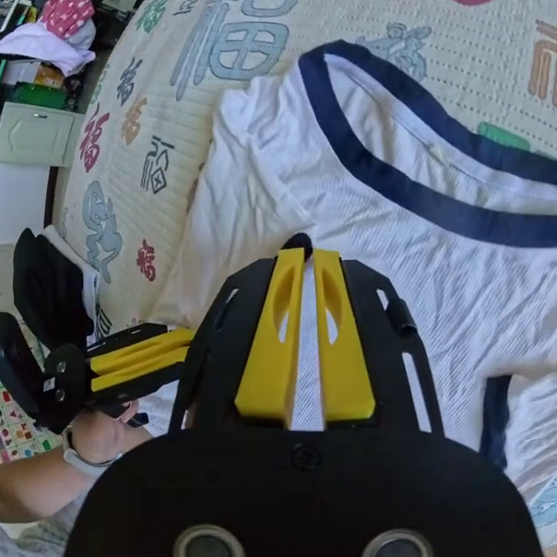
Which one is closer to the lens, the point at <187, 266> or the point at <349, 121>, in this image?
the point at <349, 121>
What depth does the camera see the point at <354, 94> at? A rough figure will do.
roughly 13 centimeters
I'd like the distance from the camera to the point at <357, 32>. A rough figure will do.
roughly 12 centimeters
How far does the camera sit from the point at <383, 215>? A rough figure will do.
roughly 14 centimeters
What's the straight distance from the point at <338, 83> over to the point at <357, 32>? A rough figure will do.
roughly 5 centimeters
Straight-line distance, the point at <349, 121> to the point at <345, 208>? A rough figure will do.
roughly 6 centimeters
